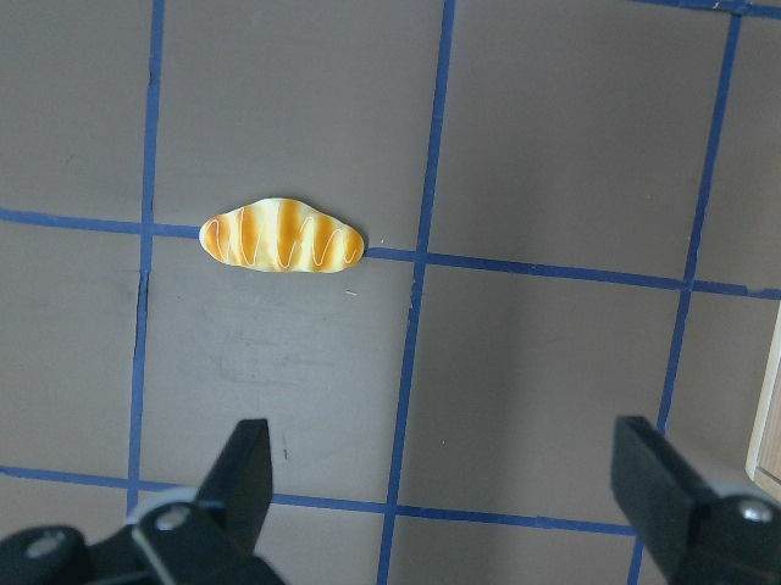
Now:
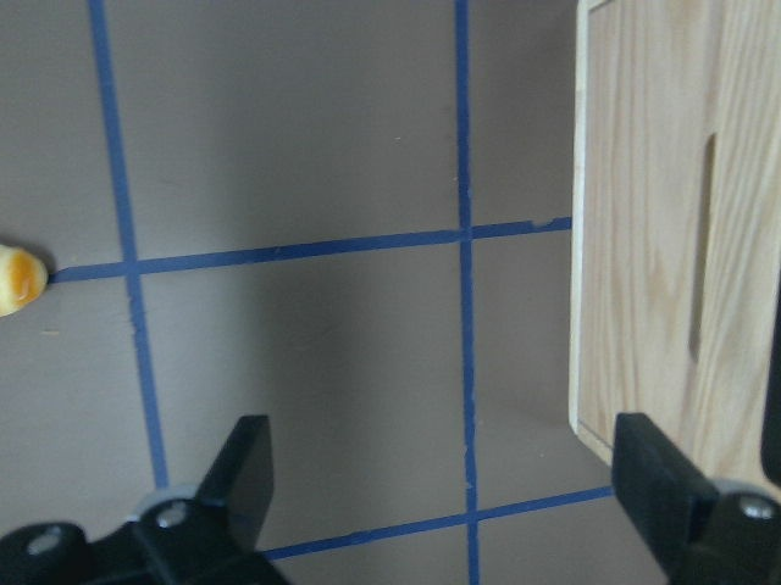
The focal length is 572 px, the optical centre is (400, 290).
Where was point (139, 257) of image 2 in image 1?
[429, 250]
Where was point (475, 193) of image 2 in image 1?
[703, 252]
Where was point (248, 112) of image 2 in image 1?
[538, 157]
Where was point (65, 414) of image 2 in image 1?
[342, 360]
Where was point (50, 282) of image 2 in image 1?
[363, 255]
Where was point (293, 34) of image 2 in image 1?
[587, 104]
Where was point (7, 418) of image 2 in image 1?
[301, 353]
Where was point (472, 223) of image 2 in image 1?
[695, 277]
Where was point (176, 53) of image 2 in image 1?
[497, 104]
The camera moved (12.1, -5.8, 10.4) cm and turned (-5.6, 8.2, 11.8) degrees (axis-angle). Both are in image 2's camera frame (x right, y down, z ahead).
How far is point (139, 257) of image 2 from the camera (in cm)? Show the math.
Match in image 1: (429, 250)
Lens distortion: small
Without the rotation = (429, 250) rotated by (5.6, -8.2, -11.8) degrees = (333, 197)
Parallax in x = 333 - 139 = 194 px
Pixels from centre = 333 - 400 = -67 px
Depth = (focal length * move right - pixels from centre * move ahead) / parallax = (572 * 12.1 - (-67) * 10.4) / 194 = (6921.2 - (-696.8)) / 194 = 7618 / 194 = 39.3 cm
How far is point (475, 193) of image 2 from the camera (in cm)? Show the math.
Match in image 1: (703, 252)
Lens distortion: small
Without the rotation = (703, 252) rotated by (5.6, -8.2, -11.8) degrees = (590, 149)
Parallax in x = 590 - 475 = 115 px
Pixels from centre = 590 - 400 = 190 px
Depth = (focal length * move right - pixels from centre * move ahead) / parallax = (572 * 12.1 - 190 * 10.4) / 115 = (6921.2 - 1976) / 115 = 4945.2 / 115 = 43.0 cm
